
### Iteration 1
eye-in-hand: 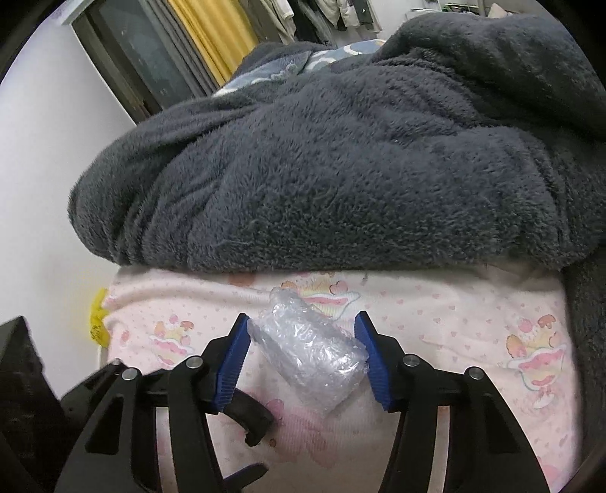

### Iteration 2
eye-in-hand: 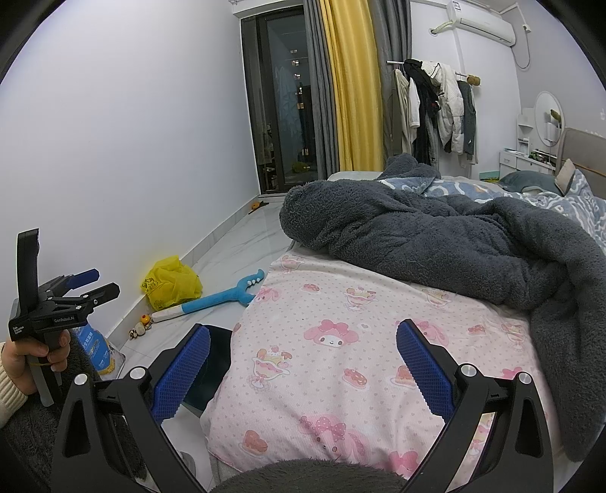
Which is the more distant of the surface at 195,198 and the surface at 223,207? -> the surface at 223,207
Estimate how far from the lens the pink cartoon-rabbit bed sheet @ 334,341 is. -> around 28.5 cm
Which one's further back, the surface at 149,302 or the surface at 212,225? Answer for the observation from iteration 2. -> the surface at 212,225
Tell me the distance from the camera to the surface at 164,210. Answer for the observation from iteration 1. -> around 18.6 cm
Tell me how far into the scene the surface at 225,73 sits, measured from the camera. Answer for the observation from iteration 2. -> around 154.9 cm
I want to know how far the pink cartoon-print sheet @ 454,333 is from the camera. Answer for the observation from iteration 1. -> around 10.5 cm
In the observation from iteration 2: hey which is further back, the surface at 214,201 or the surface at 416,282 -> the surface at 214,201
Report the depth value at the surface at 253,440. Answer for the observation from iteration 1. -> around 9.1 cm
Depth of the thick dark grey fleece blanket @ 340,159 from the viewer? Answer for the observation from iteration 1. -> around 11.6 cm
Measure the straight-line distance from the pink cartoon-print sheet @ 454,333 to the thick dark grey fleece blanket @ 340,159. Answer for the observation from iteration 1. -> around 11.6 cm
